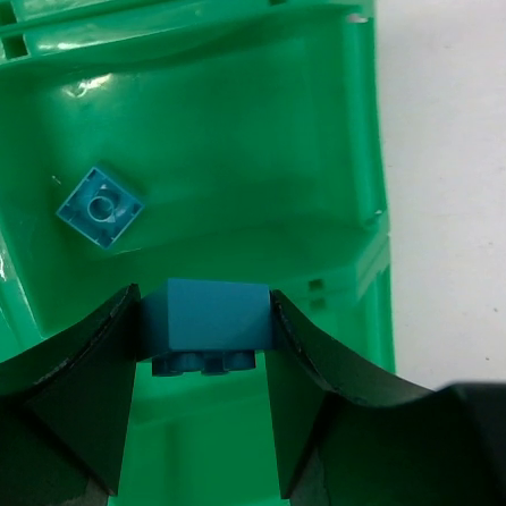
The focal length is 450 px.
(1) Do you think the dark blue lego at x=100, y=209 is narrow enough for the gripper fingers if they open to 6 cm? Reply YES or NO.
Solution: YES
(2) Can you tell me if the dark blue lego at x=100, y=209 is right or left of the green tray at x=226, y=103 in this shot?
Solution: left
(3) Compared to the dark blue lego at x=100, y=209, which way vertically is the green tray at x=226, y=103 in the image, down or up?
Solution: up
